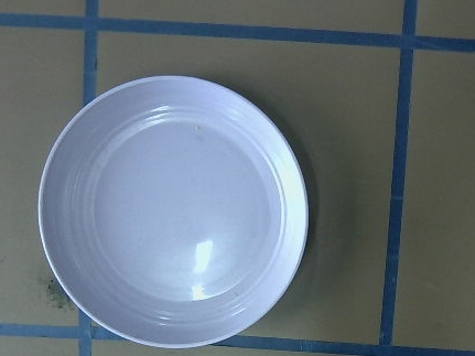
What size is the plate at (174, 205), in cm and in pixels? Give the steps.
Physical size ≈ 20.0 cm
Edge pixels: (173, 76), (173, 346)
Size in pixels = 346 − 76 = 270 px
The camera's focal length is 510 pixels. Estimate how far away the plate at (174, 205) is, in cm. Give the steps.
Distance = focal length × physical size ÷ size in pixels = 510 × 20.0 ÷ 270 = 37.8 cm
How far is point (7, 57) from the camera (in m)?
0.40
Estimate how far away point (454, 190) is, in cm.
39.8
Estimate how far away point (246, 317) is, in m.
0.39
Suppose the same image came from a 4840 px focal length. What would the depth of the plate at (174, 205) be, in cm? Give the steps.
Distance = focal length × physical size ÷ size in pixels = 4840 × 20.0 ÷ 270 = 358.5 cm
